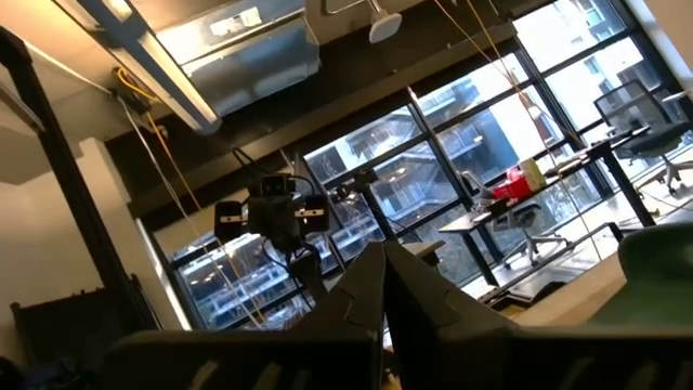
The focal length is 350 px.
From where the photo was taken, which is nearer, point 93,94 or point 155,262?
point 93,94

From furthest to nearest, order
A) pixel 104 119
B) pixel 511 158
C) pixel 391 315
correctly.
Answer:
pixel 511 158, pixel 104 119, pixel 391 315

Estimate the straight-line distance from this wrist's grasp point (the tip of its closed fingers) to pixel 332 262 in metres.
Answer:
3.42

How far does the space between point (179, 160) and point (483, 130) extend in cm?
316.7

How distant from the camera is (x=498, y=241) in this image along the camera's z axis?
11.263 feet

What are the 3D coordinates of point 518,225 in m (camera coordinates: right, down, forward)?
(1.627, 0.307, 3.434)

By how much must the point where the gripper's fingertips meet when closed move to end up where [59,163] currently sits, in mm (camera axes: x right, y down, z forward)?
(-577, -79, 558)

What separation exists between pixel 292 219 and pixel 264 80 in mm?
2923

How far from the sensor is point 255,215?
58.5 centimetres

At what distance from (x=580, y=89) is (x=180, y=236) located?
457.7 cm

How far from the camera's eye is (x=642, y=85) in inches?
135.70

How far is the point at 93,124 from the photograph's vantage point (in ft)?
10.14

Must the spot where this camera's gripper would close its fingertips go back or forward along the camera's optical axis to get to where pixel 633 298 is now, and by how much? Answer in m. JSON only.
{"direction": "forward", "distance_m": 0.138}

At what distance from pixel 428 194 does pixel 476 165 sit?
62.2 centimetres

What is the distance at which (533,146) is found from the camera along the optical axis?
3789 mm

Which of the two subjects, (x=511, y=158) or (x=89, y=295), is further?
(x=511, y=158)

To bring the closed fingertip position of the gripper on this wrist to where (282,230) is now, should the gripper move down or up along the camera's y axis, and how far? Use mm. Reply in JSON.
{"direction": "down", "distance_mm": 42}

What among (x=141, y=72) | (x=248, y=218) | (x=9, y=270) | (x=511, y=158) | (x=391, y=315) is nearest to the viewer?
(x=391, y=315)

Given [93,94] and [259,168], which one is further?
[259,168]

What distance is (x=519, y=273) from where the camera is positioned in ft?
10.38

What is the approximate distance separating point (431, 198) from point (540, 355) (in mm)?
3701

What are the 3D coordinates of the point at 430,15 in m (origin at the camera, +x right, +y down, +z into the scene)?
(0.835, -1.924, 3.748)

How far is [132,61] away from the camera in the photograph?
1.60m

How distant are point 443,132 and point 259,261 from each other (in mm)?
2364

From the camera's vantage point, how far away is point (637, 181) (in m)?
3.27

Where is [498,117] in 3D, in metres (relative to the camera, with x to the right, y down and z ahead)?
(1.593, -0.842, 3.812)

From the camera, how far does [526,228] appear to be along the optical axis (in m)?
3.42
